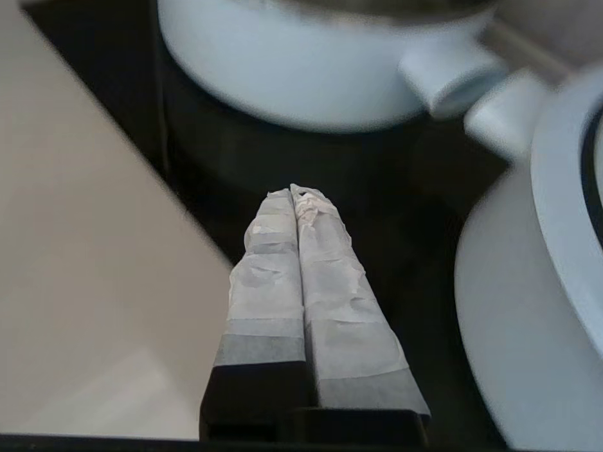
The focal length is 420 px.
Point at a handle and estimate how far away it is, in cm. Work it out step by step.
Pixel: (503, 116)
Edges: (489, 147), (535, 74)
Apparent size = √((535 − 489)² + (147 − 74)²) = 86 px
Physical size ≈ 5.4 cm
Distance = focal length × physical size / apparent size = 420 × 5.4 / 86 = 26.4 cm
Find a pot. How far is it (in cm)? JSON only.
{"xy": [563, 266], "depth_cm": 18.3}
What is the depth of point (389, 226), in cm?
31.2
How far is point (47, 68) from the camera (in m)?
0.378
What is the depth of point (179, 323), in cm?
26.1
